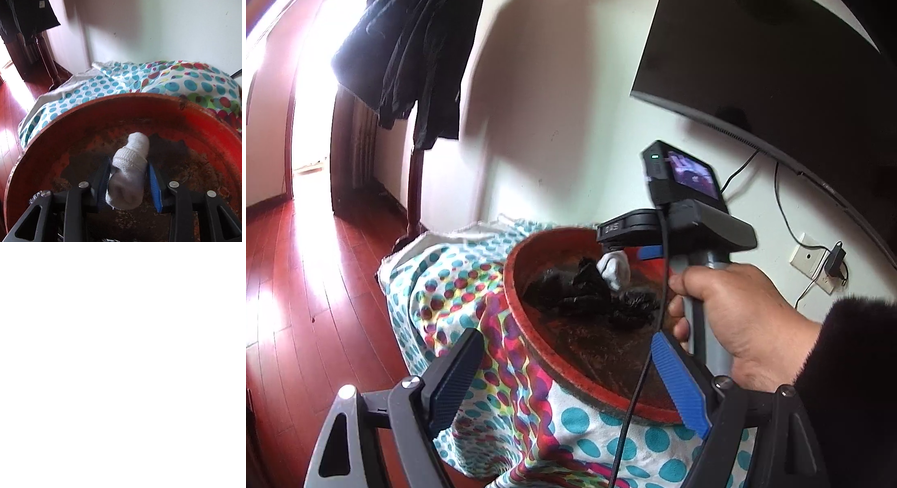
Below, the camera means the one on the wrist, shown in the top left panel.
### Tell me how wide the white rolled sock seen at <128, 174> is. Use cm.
2.9 cm

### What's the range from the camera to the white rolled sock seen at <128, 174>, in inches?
4.0 in

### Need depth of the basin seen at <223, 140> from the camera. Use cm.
14.2 cm

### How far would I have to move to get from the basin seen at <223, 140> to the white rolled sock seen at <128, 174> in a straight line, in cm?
13.8 cm

